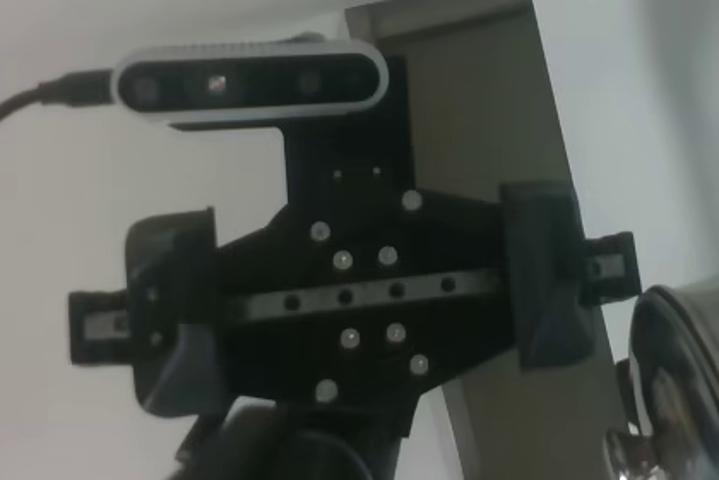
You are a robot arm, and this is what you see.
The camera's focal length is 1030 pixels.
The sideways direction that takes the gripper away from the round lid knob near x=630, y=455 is left.
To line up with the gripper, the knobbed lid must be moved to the left in this image.
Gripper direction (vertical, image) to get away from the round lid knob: up.
